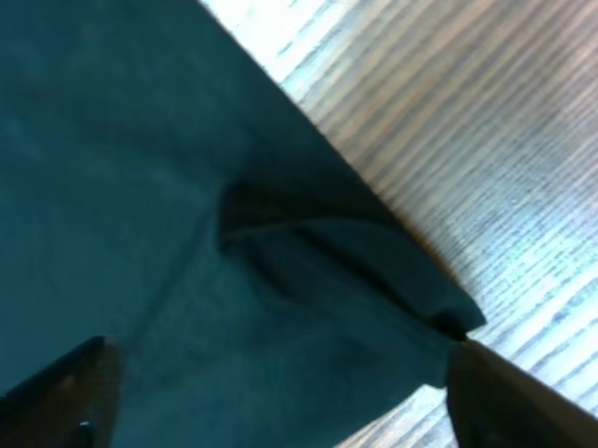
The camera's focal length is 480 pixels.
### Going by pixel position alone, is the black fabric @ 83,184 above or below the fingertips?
In the photo, the black fabric @ 83,184 is above the fingertips.

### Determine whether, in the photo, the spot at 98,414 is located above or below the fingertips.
The spot at 98,414 appears below the fingertips in the photo.

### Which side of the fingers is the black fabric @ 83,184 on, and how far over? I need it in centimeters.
My estimate is 8.3 centimeters to the left.

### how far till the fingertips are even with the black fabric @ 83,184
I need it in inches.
4.2 inches more.

